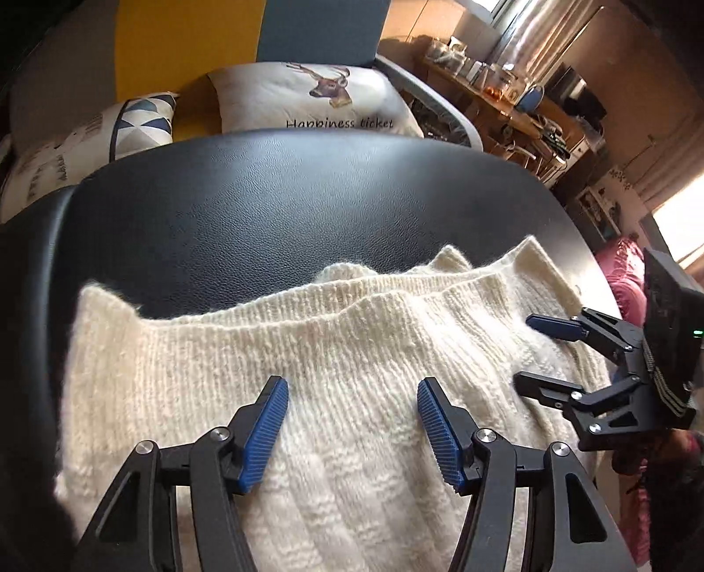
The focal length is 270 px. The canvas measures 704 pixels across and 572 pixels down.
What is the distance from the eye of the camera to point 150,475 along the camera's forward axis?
0.049 m

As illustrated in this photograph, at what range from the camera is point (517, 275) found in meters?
0.222

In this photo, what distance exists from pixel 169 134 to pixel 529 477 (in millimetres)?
650

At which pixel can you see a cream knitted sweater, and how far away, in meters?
(352, 334), 0.139 meters

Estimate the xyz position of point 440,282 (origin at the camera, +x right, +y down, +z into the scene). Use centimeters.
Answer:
(6.4, -1.9, 18.7)

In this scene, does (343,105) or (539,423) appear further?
(343,105)

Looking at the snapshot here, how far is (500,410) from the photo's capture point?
132 mm

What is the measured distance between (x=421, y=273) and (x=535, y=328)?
114 millimetres

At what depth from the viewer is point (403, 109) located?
1.853 feet

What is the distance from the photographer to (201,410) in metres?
0.104

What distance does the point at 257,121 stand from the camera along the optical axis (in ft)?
1.369

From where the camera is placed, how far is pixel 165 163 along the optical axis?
18.3 centimetres

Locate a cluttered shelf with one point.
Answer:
(505, 92)

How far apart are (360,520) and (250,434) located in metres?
0.068

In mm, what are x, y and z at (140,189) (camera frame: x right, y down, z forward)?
(-184, -103, 165)

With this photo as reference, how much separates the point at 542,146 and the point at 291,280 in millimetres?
1694

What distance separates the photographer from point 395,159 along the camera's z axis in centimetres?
28.1

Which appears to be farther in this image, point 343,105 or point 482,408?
point 343,105

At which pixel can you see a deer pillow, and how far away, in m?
[307, 97], 0.446 m

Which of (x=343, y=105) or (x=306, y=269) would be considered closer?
(x=306, y=269)
